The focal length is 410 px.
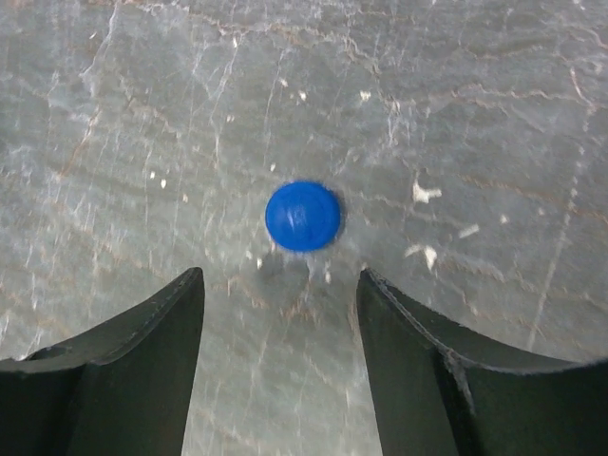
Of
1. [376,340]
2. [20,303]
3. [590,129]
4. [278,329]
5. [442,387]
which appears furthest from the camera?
[20,303]

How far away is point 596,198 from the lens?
15.1 cm

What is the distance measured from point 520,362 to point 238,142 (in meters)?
0.145

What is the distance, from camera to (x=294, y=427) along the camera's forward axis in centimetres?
18.2

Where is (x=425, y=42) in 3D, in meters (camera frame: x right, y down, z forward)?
(0.047, -0.073, 0.163)

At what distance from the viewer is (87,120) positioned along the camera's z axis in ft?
0.666

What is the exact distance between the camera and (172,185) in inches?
7.57

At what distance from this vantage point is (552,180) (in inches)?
6.06

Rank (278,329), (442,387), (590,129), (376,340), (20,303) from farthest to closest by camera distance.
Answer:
(20,303)
(278,329)
(590,129)
(376,340)
(442,387)

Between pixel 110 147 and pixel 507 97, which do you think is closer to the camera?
pixel 507 97

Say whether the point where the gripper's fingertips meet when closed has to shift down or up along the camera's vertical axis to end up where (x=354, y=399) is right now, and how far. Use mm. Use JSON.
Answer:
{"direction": "down", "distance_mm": 56}

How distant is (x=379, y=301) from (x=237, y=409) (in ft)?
0.367

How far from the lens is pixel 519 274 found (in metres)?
0.158

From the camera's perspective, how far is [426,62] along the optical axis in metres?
0.163

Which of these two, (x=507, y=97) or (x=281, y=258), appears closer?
(x=507, y=97)

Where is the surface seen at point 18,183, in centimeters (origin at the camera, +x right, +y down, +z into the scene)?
(-15.6, -2.4, 21.6)

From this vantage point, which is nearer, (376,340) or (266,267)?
(376,340)

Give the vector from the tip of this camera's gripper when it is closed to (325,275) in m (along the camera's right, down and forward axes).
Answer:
(0.018, 0.003, 0.027)

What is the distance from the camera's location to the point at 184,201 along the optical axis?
191 mm

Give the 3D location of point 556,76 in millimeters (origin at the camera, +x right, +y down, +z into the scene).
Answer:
(91, -55, 152)

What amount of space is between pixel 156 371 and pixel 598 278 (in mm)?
153

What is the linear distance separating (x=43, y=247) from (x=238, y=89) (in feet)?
0.446

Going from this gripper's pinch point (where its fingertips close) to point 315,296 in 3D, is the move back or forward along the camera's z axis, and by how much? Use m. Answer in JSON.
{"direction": "forward", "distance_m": 0.028}

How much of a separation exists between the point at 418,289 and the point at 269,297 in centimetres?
6.4

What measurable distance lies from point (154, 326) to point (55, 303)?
15.8 centimetres

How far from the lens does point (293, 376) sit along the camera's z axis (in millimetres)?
181

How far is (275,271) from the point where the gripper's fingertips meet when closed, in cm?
3.2
